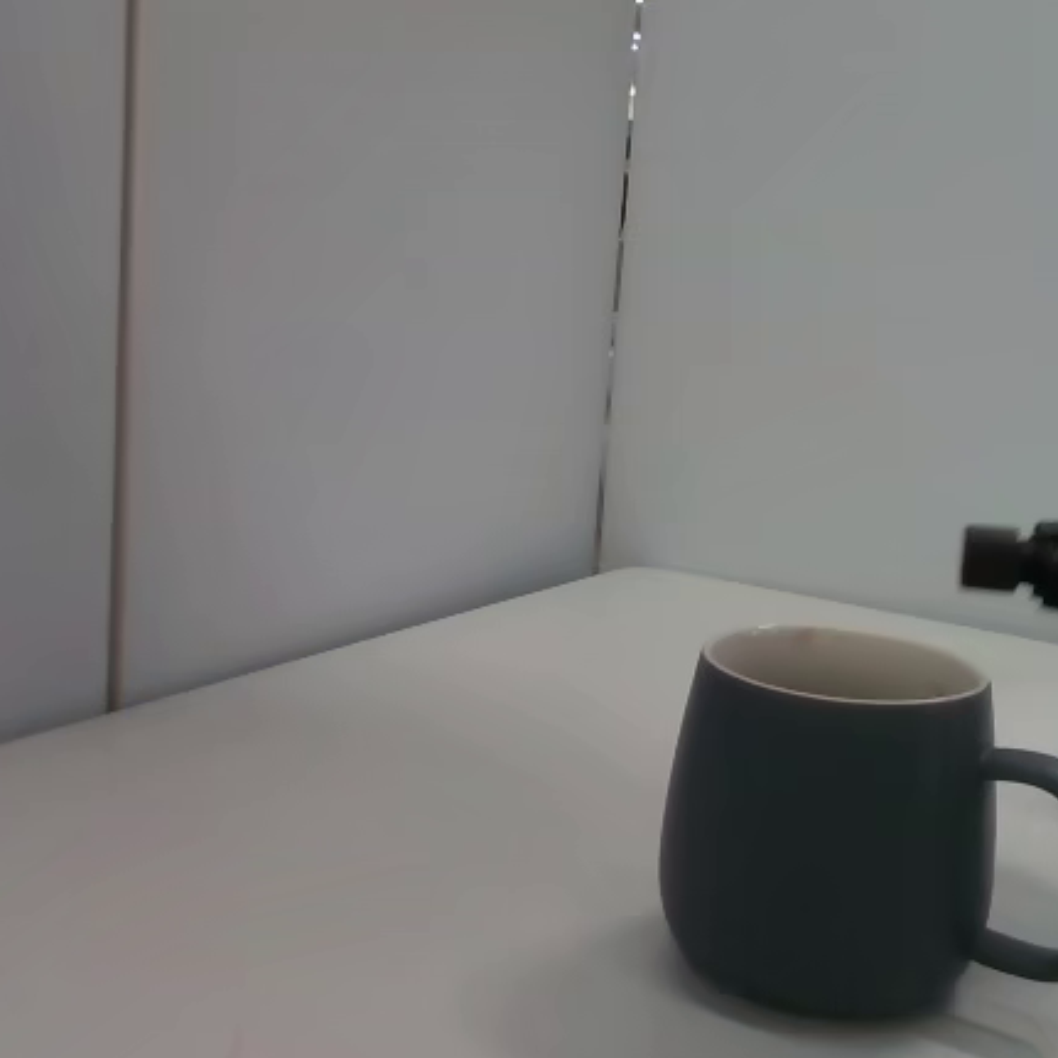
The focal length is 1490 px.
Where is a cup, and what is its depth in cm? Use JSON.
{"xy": [830, 808], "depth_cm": 38.6}
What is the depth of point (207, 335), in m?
0.609
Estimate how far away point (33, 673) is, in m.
0.566
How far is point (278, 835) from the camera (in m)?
0.494
